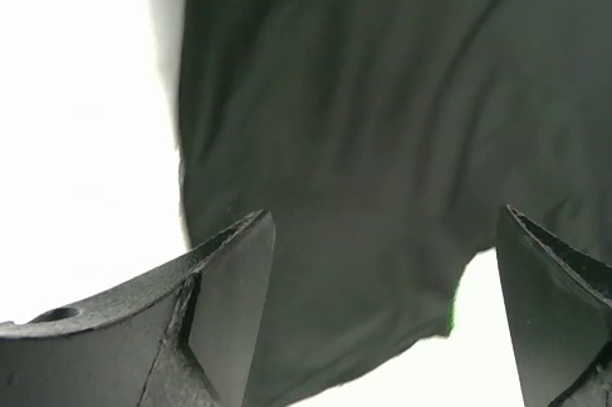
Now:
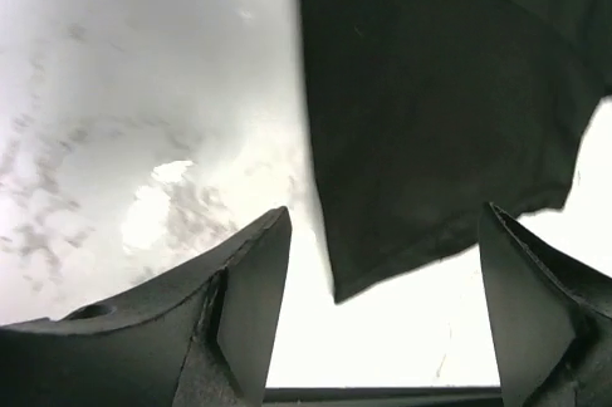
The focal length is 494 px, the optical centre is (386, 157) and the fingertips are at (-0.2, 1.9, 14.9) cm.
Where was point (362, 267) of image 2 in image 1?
[263, 402]
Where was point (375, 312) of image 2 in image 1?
out of view
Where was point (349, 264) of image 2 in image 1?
[251, 401]
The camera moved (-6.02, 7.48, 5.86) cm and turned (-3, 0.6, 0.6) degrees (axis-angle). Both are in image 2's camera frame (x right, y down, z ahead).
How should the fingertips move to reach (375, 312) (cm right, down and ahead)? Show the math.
Same point in image 1: out of view, so can't triangulate
Depth ≈ 24.3 cm
Right of the camera = (x - centre x) * depth / focal length = (375 - 386) * 24.3 / 494 = -0.5 cm
Down from the camera = (y - centre y) * depth / focal length = (312 - 157) * 24.3 / 494 = 7.6 cm
Offset = (right, down, depth) - fingertips = (-0.5, 7.6, 24.3) - (-0.2, 1.9, 14.9) = (-0.3, 5.7, 9.4) cm
Between the fingers? no
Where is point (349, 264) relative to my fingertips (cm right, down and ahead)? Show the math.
Same point in image 1: (251, 401)
Lens distortion: small
Without the rotation = (251, 401) rotated by (3, -0.6, -0.6) degrees = (251, 372)
Disparity in y = 372 - 264 = 108 px
Pixels from centre = 372 - 157 = 215 px
Depth = (focal length * move down - pixels from centre * move ahead) / disparity = (494 * 7.48 - 215 * 5.86) / 108 = (3695.12 - 1259.9) / 108 = 2435.22 / 108 = 22.5 cm
Right of the camera = (x - centre x) * depth / focal length = (349 - 386) * 22.5 / 494 = -1.7 cm
Down from the camera = (y - centre y) * depth / focal length = (264 - 157) * 22.5 / 494 = 4.9 cm
Offset = (right, down, depth) - fingertips = (-1.7, 4.9, 22.5) - (-0.2, 1.9, 14.9) = (-1.5, 3.0, 7.6) cm
Between the fingers? no
